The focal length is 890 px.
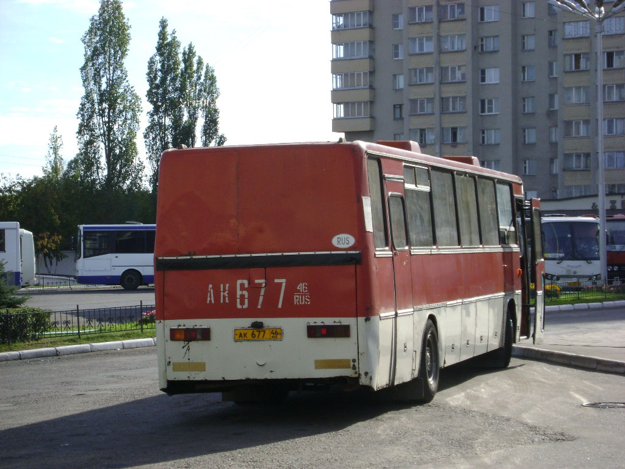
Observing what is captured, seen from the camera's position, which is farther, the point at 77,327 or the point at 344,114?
the point at 344,114

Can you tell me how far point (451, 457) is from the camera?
749 cm

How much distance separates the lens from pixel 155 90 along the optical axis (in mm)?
64375

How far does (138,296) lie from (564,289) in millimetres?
17559

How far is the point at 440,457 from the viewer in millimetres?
7512

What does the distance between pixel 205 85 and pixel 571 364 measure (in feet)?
179

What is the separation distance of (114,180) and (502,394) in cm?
5544

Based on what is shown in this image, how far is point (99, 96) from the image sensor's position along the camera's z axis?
62469mm

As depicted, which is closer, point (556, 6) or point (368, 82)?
point (556, 6)

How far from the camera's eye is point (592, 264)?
135 feet

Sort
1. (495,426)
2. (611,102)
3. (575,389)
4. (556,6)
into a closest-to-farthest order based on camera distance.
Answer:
(495,426) → (575,389) → (556,6) → (611,102)

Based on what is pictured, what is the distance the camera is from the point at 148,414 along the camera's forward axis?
33.7 feet

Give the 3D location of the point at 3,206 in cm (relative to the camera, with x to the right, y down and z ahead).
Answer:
(-1954, -176, 5641)

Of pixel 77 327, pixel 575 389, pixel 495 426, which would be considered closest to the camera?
pixel 495 426

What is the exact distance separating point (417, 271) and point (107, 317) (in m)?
13.3

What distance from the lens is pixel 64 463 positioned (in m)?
7.53

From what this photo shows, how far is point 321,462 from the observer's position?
7340mm

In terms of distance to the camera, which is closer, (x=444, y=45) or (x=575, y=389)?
(x=575, y=389)

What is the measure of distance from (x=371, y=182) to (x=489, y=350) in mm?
5118

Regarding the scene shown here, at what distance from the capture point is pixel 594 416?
9.68 m

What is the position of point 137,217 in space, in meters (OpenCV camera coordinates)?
(-14.50, -1.44, 73.75)

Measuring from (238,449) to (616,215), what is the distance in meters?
44.6

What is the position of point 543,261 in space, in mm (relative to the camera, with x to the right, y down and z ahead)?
(4227, 486, 16328)
